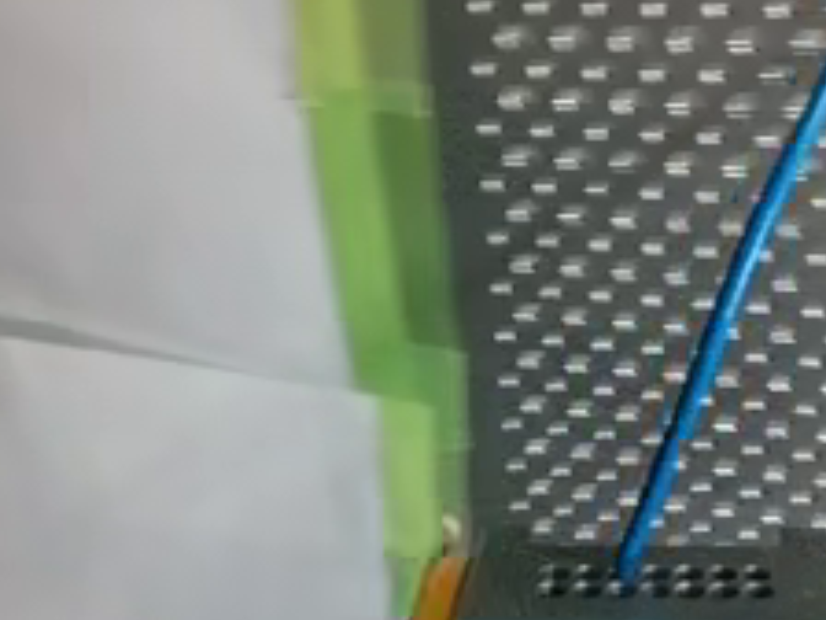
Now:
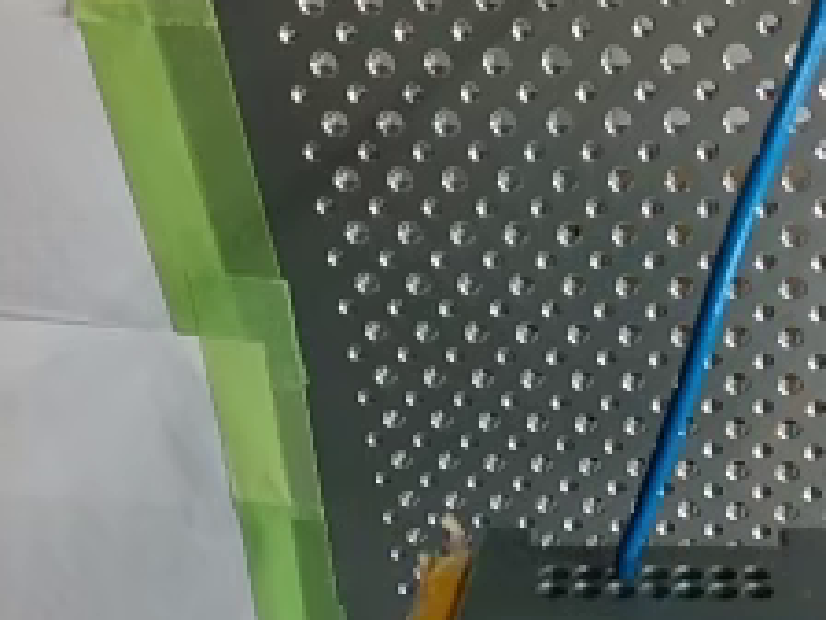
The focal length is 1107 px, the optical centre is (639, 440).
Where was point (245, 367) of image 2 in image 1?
[412, 428]
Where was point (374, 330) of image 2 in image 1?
[529, 404]
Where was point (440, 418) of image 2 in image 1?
[590, 493]
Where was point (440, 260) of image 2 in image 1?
[607, 345]
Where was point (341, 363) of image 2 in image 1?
[495, 432]
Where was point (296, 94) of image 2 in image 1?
[486, 182]
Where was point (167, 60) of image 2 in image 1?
[375, 145]
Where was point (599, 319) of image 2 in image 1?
[755, 415]
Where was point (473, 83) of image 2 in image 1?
[658, 185]
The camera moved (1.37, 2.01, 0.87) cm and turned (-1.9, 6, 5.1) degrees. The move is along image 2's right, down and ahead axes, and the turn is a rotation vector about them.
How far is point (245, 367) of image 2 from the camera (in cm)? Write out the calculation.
Match in image 1: (412, 428)
Lens distortion: small
With the camera's turn undone = (412, 428) rotated by (1.9, -6, -5.1) degrees = (286, 417)
Disparity in y = 417 - 367 = 50 px
Pixels from centre = 417 - 440 = -23 px
Depth = (focal length · move down - pixels from centre · move ahead) / disparity = (1107 · 2.01 - (-23) · 0.87) / 50 = (2225.07 - (-20.01)) / 50 = 2245.08 / 50 = 44.9 cm
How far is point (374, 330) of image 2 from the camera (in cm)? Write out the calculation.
Match in image 1: (529, 404)
Lens distortion: small
With the camera's turn undone = (529, 404) rotated by (1.9, -6, -5.1) degrees = (406, 382)
Disparity in y = 382 - 330 = 52 px
Pixels from centre = 382 - 440 = -58 px
Depth = (focal length · move down - pixels from centre · move ahead) / disparity = (1107 · 2.01 - (-58) · 0.87) / 52 = (2225.07 - (-50.46)) / 52 = 2275.53 / 52 = 43.8 cm
